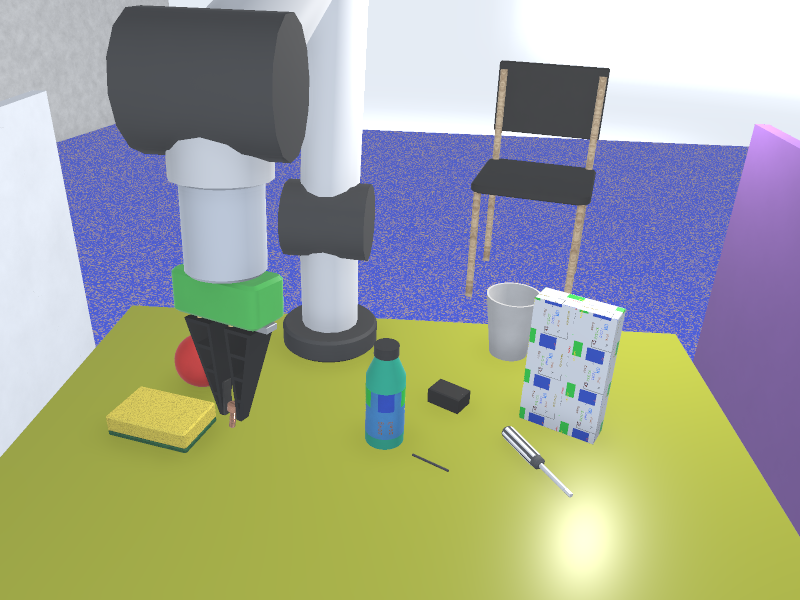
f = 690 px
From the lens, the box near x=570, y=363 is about 83.5 cm away.
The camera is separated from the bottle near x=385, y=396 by 80.5 cm.
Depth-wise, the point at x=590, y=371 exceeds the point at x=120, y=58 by 34.9 cm.
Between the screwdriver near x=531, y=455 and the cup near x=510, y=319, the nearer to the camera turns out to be the screwdriver.
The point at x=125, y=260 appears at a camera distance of 297.3 cm.
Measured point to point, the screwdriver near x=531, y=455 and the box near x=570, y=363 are 11.9 cm apart.
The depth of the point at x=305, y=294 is 101.0 cm.
